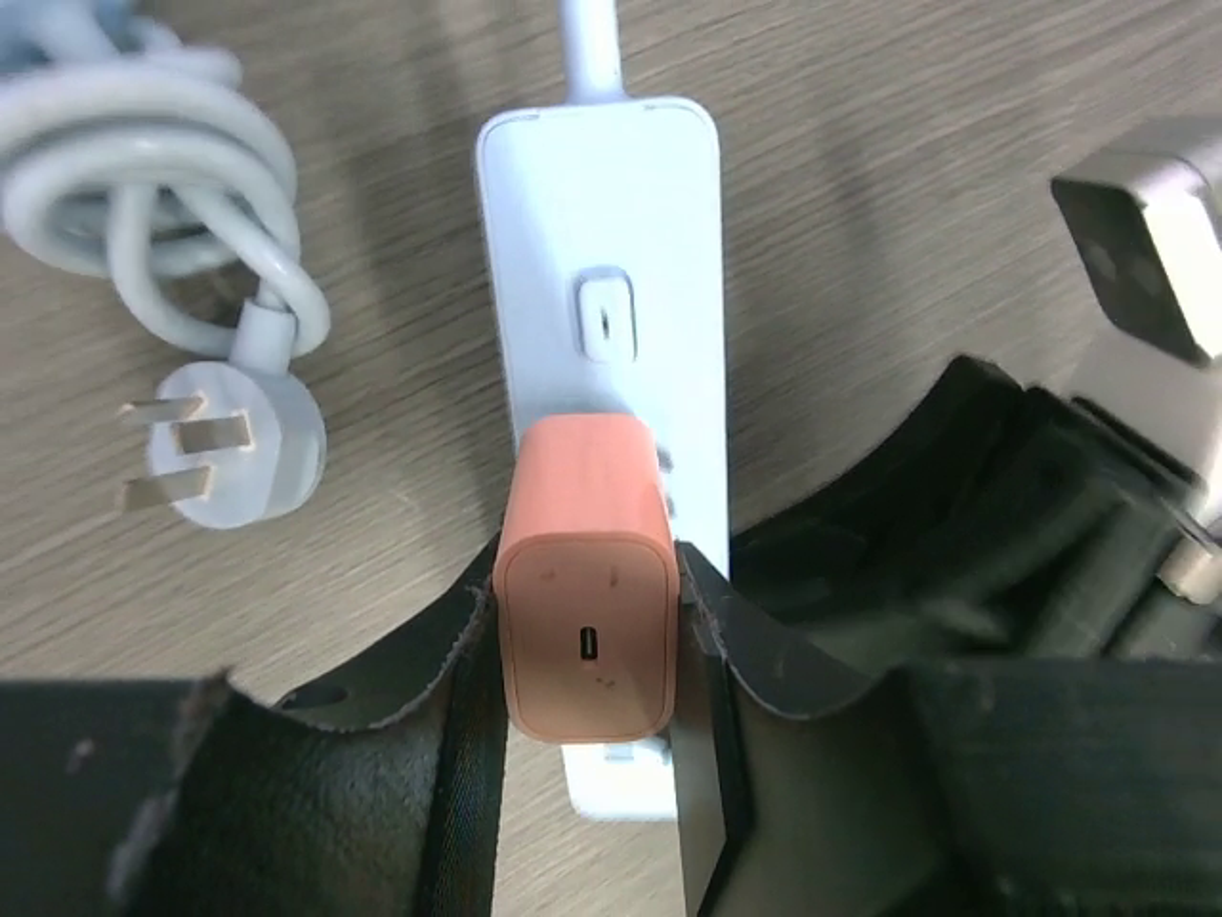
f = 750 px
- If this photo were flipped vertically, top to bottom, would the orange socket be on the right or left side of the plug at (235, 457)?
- right
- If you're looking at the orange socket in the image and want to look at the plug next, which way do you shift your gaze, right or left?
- left
